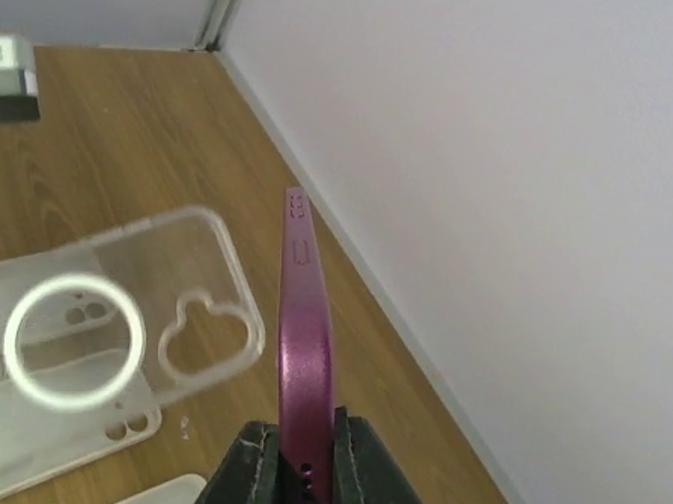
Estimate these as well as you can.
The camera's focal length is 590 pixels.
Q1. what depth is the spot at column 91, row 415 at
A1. 42 centimetres

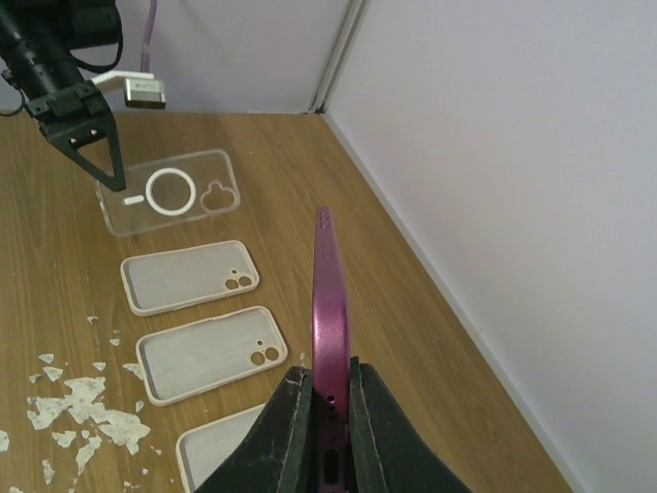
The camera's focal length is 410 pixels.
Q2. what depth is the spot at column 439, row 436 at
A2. 47 centimetres

